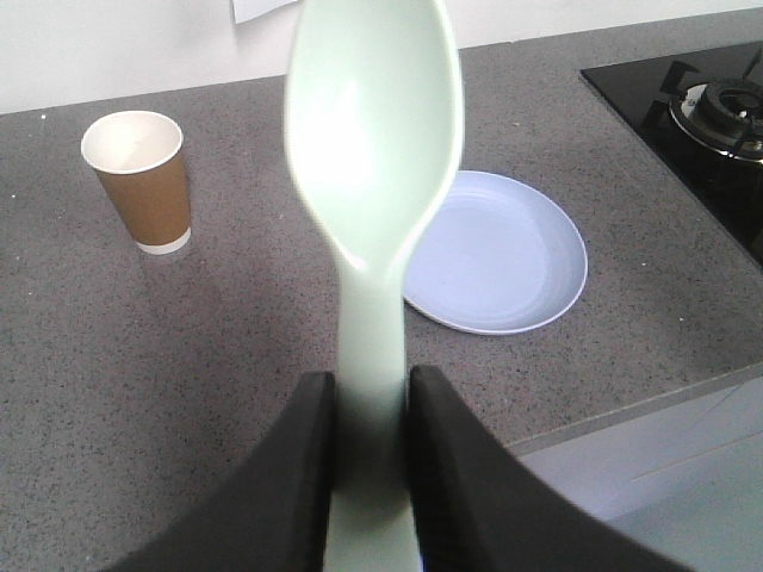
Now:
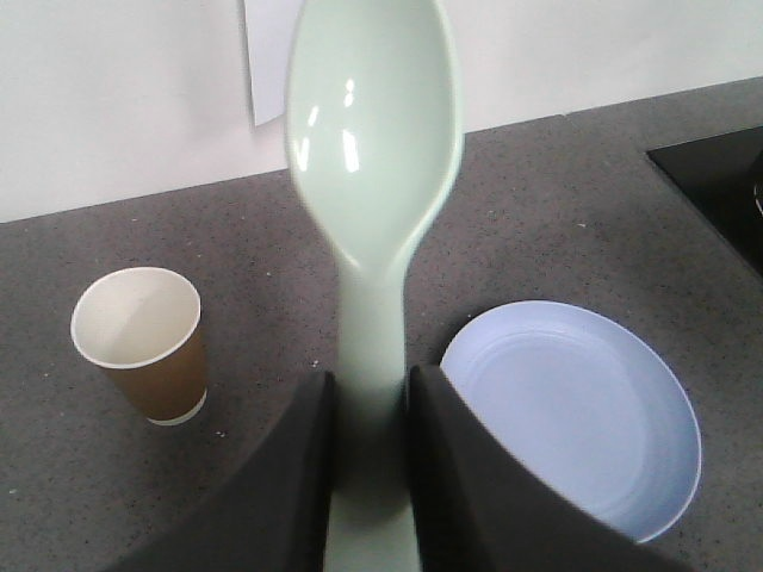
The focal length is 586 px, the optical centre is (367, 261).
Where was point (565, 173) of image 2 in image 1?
[507, 86]
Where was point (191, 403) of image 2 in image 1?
[175, 233]
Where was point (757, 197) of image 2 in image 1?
[672, 107]
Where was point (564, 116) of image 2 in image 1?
[512, 43]
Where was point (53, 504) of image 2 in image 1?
[64, 303]
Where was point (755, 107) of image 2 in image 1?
[683, 39]
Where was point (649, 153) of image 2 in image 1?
[582, 71]
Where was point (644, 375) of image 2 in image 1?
[550, 226]
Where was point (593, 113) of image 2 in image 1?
[537, 41]
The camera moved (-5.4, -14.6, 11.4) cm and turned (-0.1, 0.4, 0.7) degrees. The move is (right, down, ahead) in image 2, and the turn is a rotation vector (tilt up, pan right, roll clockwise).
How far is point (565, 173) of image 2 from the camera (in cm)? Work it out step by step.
Match in image 1: (507, 86)
Lens distortion: small
Corrected for the turn = (507, 86) rotated by (0.1, -0.4, -0.7) degrees = (501, 84)
Parallax in y = 84 − 173 = -89 px
Pixels from centre = 84 − 261 = -177 px
Depth = (focal length × move down − pixels from centre × move ahead) / parallax = (586 × (-14.6) − (-177) × 11.4) / (-89) = (-8555.6 − (-2017.8)) / (-89) = -6537.8 / (-89) = 73.5 cm
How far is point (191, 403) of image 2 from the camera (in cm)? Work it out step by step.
Match in image 1: (175, 233)
Lens distortion: small
Corrected for the turn = (175, 233) rotated by (0.1, -0.4, -0.7) degrees = (170, 234)
Parallax in y = 234 − 403 = -169 px
Pixels from centre = 234 − 261 = -27 px
Depth = (focal length × move down − pixels from centre × move ahead) / parallax = (586 × (-14.6) − (-27) × 11.4) / (-169) = (-8555.6 − (-307.8)) / (-169) = -8247.8 / (-169) = 48.8 cm
